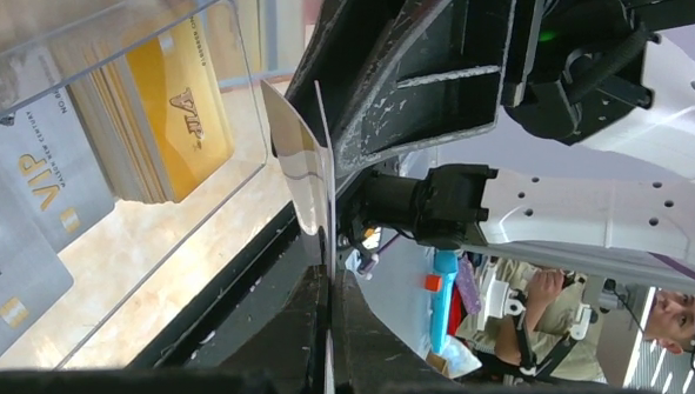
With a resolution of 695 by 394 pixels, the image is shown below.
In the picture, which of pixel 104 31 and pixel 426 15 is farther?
pixel 104 31

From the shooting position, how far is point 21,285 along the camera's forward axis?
0.19 m

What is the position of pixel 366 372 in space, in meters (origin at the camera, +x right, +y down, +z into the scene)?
(0.003, 0.026, 0.074)

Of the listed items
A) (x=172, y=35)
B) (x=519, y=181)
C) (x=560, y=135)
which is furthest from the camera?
(x=519, y=181)

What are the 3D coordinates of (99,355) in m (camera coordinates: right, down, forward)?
(-0.141, 0.090, 0.279)

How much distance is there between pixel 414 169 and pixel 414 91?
1.984 feet

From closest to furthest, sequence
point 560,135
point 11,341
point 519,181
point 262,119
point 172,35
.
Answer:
point 11,341 → point 172,35 → point 560,135 → point 262,119 → point 519,181

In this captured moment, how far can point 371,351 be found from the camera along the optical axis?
0.08 metres

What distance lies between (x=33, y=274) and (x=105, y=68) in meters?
0.09

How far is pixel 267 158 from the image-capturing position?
409 millimetres

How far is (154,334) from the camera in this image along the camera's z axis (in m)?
0.32

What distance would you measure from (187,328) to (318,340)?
287mm

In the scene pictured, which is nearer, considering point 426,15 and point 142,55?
point 426,15

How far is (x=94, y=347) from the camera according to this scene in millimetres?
275

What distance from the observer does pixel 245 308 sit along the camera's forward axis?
411mm

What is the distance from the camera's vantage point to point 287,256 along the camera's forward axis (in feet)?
1.52

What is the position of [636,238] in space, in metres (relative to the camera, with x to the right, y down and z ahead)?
(0.251, 0.036, 0.447)

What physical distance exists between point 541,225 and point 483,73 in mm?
334

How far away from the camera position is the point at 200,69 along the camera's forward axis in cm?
26.0

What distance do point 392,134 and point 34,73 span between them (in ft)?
0.51

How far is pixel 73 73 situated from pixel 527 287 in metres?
1.49

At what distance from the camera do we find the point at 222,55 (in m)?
0.32
